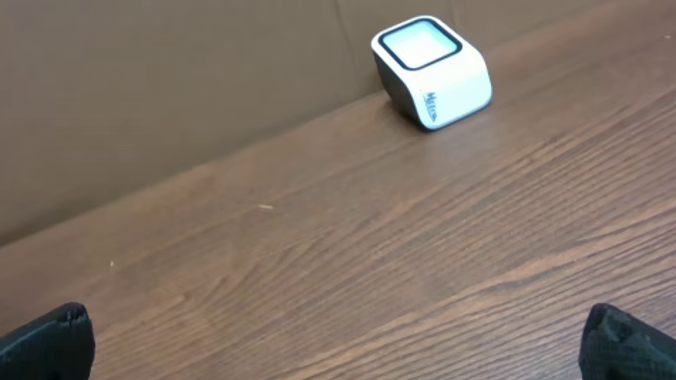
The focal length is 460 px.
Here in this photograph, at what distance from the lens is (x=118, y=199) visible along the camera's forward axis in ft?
1.983

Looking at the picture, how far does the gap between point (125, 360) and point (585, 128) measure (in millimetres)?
436

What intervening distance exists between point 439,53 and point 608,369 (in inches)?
17.95

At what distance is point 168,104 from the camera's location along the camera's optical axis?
0.589 meters

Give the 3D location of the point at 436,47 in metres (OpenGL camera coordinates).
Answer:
(0.108, 0.157, -0.502)

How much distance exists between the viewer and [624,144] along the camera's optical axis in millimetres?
384

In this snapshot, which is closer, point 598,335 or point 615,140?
point 598,335

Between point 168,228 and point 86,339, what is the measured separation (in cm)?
43.4

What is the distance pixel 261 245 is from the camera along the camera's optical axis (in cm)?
42.8

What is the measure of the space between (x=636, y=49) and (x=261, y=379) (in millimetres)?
519

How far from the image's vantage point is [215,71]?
1.910ft

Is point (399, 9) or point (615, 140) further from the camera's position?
point (399, 9)

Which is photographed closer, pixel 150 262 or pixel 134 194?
pixel 150 262

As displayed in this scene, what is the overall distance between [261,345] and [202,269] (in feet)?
0.403

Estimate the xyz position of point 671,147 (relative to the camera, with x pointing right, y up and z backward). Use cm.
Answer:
(26.2, 3.4, -36.4)

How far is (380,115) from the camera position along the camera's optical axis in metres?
0.570

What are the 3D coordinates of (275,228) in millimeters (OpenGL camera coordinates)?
(-60, -36, -442)

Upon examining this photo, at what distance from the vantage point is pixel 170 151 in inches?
24.35

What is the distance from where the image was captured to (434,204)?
398 mm

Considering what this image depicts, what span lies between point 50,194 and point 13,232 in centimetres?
8.1

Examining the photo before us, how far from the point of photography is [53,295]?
1.530 ft

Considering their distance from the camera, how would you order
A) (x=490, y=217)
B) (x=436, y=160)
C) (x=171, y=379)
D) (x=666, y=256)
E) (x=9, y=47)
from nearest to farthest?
(x=666, y=256), (x=171, y=379), (x=490, y=217), (x=436, y=160), (x=9, y=47)

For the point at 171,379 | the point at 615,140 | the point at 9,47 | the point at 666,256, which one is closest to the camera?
the point at 666,256
